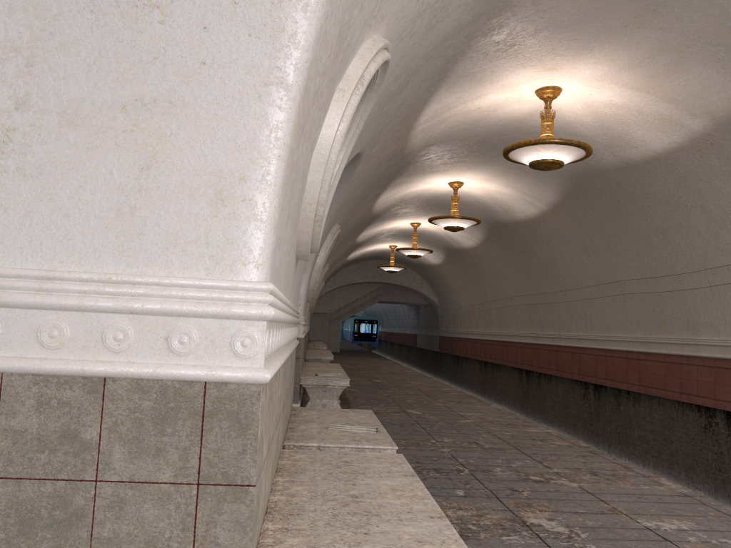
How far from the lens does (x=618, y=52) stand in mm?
6326

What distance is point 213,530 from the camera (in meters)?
1.59

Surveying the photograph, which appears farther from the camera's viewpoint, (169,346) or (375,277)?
(375,277)

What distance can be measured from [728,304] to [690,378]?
1387 millimetres

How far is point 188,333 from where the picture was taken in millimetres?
1619

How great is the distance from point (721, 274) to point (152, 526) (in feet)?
28.1

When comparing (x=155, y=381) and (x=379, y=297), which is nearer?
(x=155, y=381)

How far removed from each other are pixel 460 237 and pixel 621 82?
10.4 meters

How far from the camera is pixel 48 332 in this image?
5.23 feet

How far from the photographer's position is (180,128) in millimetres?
1656

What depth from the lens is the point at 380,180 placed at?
31.4 ft

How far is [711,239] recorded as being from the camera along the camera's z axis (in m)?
8.29

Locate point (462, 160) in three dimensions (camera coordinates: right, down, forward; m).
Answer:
(1.63, -1.89, 10.57)

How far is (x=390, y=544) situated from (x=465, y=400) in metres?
9.09

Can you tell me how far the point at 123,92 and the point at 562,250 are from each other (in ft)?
39.3

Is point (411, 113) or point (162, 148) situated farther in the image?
point (411, 113)

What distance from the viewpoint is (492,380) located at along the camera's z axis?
63.4 ft

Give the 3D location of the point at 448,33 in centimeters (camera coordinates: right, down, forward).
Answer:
(63, -182, 478)

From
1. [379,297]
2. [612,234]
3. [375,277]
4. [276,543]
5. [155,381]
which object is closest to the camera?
[155,381]

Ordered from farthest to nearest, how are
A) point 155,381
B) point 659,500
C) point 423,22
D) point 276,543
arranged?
point 659,500 → point 423,22 → point 276,543 → point 155,381

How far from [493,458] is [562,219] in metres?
6.98

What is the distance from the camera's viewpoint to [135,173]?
1.65 m

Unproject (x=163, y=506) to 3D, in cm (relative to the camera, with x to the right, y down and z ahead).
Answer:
(-51, 58, 159)
